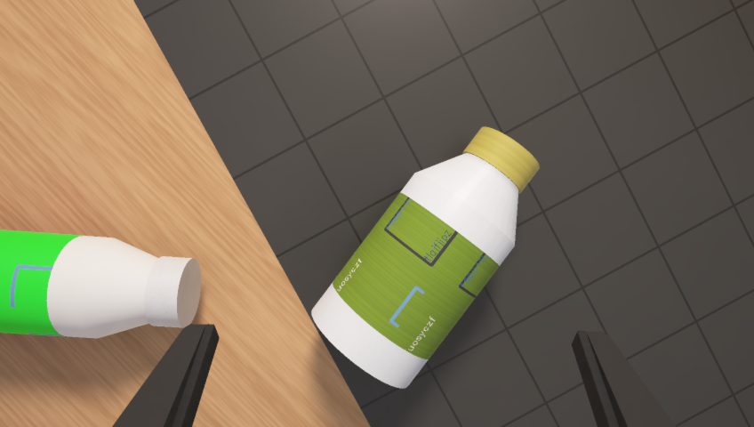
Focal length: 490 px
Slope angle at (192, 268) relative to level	90°
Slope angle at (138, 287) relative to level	25°
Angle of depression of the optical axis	87°
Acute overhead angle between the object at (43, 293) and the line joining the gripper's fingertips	3°
